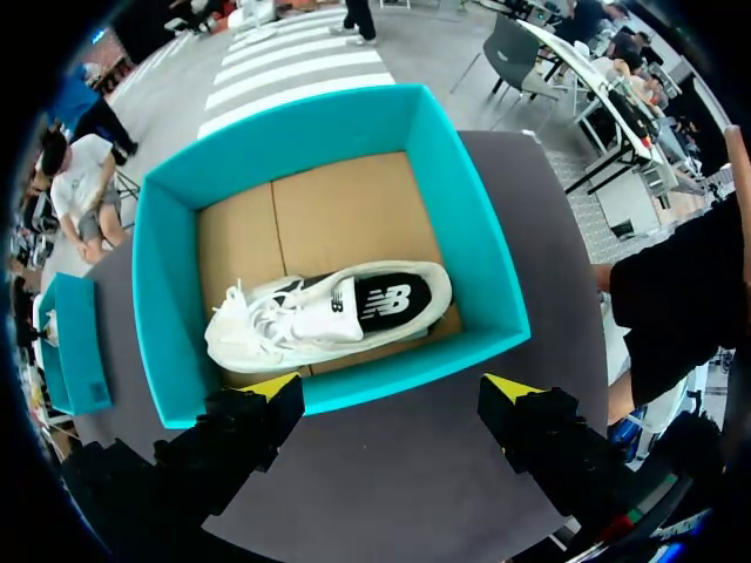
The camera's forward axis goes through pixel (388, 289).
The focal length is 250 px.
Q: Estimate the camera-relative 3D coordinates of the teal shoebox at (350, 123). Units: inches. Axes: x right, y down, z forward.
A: (-2.0, -8.1, 10.0)
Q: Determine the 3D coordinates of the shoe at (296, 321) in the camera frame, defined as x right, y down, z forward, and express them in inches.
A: (-3.4, 1.2, 8.3)
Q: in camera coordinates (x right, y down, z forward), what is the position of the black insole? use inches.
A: (-0.1, 0.5, 10.7)
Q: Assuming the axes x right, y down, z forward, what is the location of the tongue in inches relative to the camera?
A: (-2.2, 1.0, 8.0)
